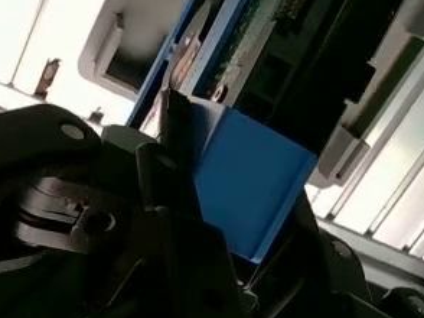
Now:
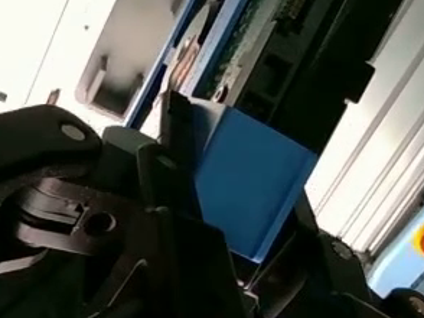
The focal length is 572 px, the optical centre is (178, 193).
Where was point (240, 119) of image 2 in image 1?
moved
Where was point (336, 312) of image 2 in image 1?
on the gripper
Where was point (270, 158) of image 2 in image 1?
moved
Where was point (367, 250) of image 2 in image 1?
out of view
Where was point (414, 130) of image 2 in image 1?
out of view
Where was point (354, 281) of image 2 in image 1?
on the gripper
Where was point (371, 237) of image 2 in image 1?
out of view
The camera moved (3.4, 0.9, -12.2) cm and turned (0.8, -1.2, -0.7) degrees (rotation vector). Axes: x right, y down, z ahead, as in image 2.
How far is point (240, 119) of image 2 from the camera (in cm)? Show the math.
Same point in image 1: it moved, so can't triangulate
Depth by eye: about 12.1 cm
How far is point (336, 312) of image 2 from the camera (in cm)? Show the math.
Same point in image 1: it moves with the camera, so can't triangulate
Depth by eye: about 10.2 cm
